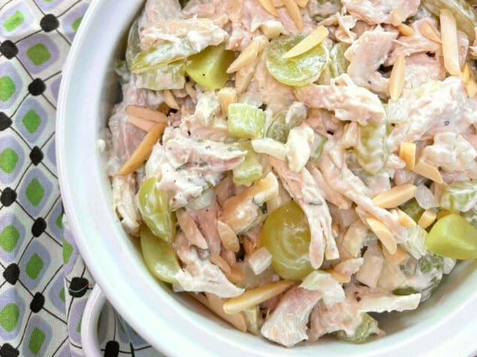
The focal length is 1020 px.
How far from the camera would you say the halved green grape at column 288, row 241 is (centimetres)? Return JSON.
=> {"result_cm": 29.0}
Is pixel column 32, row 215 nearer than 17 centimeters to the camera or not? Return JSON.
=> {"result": false}
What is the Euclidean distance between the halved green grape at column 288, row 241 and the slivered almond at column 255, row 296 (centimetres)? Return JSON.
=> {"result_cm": 1.9}
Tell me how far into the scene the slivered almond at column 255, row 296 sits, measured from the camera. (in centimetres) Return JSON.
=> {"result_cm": 29.3}
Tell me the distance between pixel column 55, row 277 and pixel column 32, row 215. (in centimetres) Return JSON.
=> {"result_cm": 2.2}
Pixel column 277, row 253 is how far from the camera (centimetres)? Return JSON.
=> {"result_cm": 29.0}
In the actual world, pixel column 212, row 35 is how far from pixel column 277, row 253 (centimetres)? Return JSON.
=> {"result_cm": 6.5}
